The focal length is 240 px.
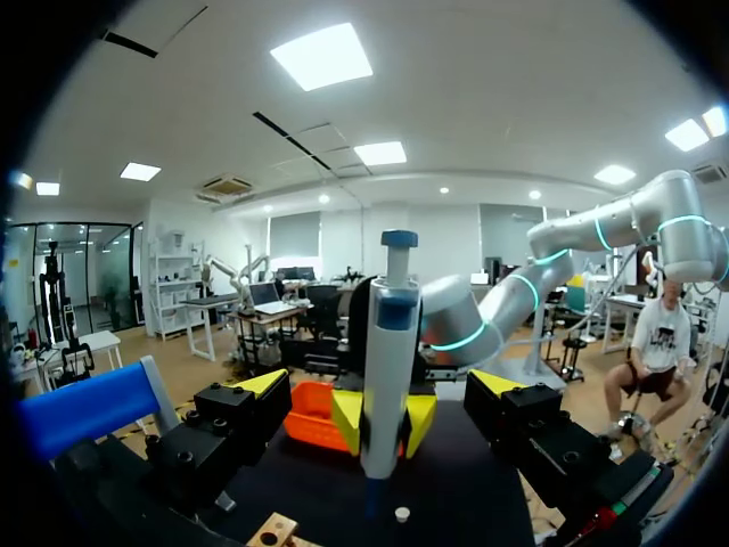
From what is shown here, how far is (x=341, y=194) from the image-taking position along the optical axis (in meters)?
4.334

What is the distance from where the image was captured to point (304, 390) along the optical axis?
56.5cm

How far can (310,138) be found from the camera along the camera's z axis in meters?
2.332

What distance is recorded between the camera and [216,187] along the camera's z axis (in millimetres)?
3236

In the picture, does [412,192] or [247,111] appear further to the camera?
[412,192]

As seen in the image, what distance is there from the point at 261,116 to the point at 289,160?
1153 millimetres

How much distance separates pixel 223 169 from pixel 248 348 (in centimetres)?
252.4

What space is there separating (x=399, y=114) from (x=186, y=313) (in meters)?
3.531

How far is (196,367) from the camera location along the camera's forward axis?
2.196m

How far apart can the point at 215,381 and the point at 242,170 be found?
286.4 cm

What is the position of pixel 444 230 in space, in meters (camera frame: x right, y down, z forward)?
(1.466, -1.164, 4.936)

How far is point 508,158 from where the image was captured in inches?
104.21

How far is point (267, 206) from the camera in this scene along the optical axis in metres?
4.702

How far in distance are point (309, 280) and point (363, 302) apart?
533.6cm

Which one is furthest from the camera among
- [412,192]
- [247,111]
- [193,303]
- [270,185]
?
[412,192]

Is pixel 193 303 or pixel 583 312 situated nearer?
pixel 583 312

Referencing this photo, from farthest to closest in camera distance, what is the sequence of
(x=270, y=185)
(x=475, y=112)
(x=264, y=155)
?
(x=270, y=185), (x=264, y=155), (x=475, y=112)

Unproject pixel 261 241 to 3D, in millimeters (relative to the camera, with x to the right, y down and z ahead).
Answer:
(-2903, -1121, 5569)

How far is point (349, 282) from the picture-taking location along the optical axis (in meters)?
4.716

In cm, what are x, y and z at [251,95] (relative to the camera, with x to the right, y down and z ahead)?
(-104.1, -158.5, 133.8)

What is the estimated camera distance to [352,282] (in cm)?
473.0

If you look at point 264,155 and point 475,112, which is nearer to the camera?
point 475,112

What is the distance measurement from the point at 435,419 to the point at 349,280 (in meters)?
4.267
